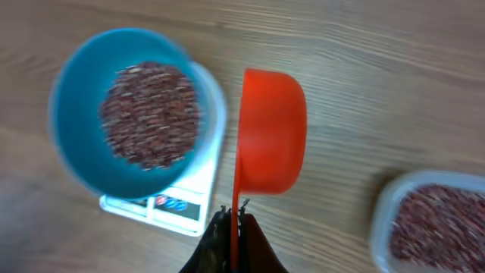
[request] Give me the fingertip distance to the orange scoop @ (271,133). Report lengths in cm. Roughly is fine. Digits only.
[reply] 4
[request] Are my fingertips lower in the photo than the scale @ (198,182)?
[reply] yes
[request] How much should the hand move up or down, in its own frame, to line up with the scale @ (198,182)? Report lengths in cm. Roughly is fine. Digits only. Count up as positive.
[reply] -11
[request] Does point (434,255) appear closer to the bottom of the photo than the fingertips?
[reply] yes
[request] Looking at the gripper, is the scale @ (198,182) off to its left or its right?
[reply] left
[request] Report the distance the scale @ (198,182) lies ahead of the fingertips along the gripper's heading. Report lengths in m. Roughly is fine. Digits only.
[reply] 0.18
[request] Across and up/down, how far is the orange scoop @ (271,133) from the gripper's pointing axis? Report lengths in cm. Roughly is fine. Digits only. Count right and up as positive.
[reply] [1, 3]
